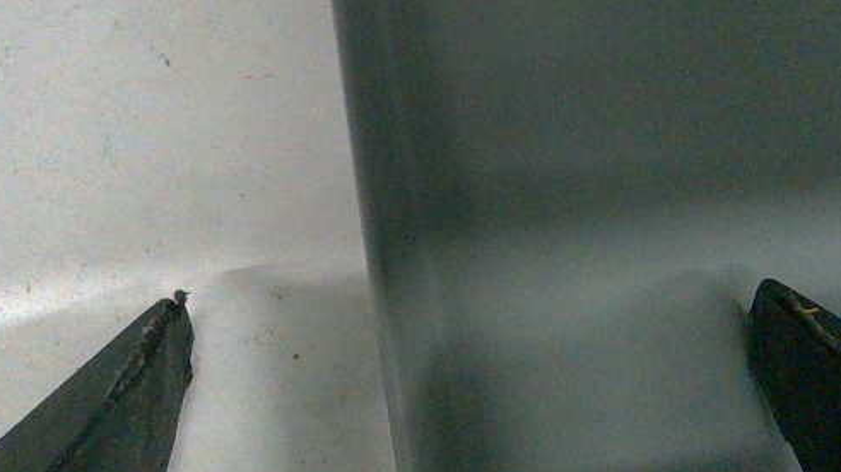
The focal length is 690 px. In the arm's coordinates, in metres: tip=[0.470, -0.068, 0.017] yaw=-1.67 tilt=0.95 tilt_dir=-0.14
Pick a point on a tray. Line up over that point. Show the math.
Tray: pixel (628, 47)
Spot straight below the gripper: (457, 320)
Offset right in the picture ~ 0.034 m
Offset up in the picture ~ 0.049 m
Picture right, in the arm's axes = (cos(yaw), sin(yaw)) = (cos(-1.67), sin(-1.67)) = (-0.099, -0.995)
Picture up, in the arm's axes = (-sin(yaw), cos(yaw)) = (0.995, -0.099)
Move = offset right * picture right + offset up * picture up = 0.034 * (-0.099, -0.995) + 0.049 * (0.995, -0.099) = (0.045, -0.039) m
Target = tip + move = (0.470, -0.068) + (0.045, -0.039) = (0.515, -0.107) m
Length of the move = sqrt(0.045**2 + (-0.039)**2) = 0.060 m
Lined up before moving (within 0.02 m)? 0.060 >= 0.02, so no
